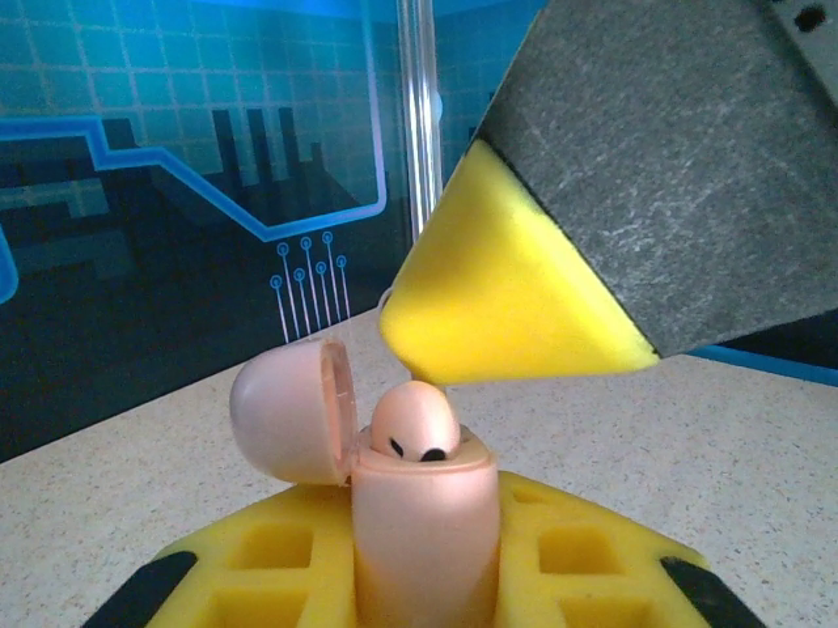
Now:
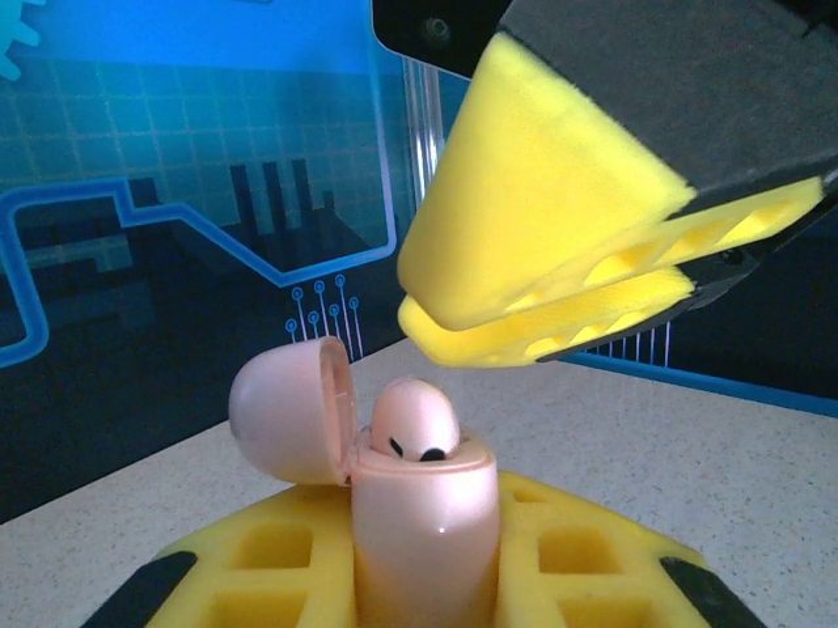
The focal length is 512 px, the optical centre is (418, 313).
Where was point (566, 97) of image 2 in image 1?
moved
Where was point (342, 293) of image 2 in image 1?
[329, 251]
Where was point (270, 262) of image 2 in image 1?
[254, 215]
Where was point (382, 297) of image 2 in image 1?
[371, 256]
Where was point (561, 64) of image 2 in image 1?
moved
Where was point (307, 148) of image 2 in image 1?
[294, 96]
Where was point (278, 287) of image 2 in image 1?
[262, 241]
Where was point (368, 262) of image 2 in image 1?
[357, 219]
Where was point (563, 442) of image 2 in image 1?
[551, 403]
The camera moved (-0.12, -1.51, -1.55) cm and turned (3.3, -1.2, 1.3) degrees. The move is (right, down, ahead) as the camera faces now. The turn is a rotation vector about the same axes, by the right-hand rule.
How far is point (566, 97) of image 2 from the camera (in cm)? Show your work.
Same point in image 1: it moved, so can't triangulate
Depth ≈ 6.4 cm
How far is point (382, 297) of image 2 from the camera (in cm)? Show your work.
Same point in image 1: (371, 256)
Lens distortion: small
With the camera's turn undone = (371, 256) rotated by (-3.3, 1.2, -1.3) degrees = (381, 287)
Disparity in y = 287 - 297 = -10 px
Pixels from centre = 287 - 313 = -26 px
Depth = (focal length * move down - pixels from centre * move ahead) / disparity = (512 * (-1.51) - (-26) * (-1.55)) / (-10) = (-773.12 - 40.3) / (-10) = -813.42 / (-10) = 81.3 cm
